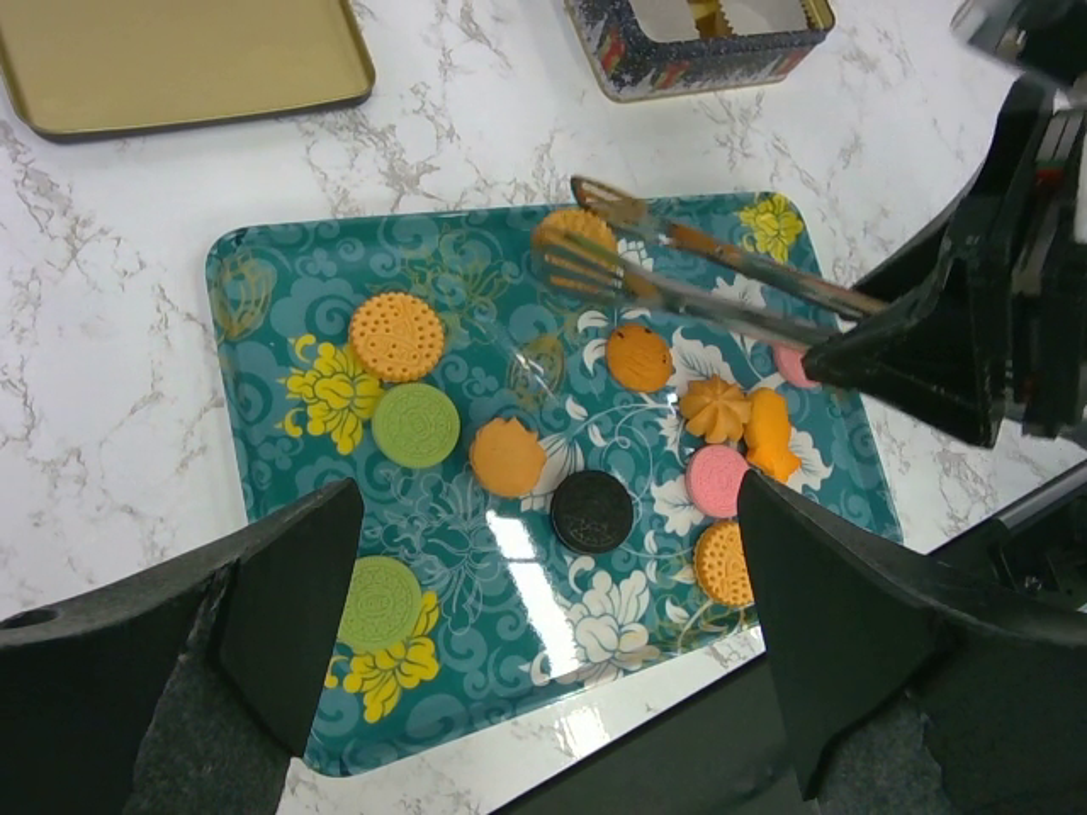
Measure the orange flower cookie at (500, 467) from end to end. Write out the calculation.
Actual size ≈ 3.8 cm
Endpoints: (489, 491), (522, 426)
Apparent size = √((522 − 489)² + (491 − 426)²) = 73 px
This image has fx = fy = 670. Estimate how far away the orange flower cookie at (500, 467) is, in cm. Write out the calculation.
Distance = focal length × actual size / apparent size = 670 × 3.8 / 73 = 34.9 cm
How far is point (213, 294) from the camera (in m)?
0.32
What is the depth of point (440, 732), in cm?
31.6
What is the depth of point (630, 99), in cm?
44.6
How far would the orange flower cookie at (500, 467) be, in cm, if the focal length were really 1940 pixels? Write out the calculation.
Distance = focal length × actual size / apparent size = 1940 × 3.8 / 73 = 101.0 cm
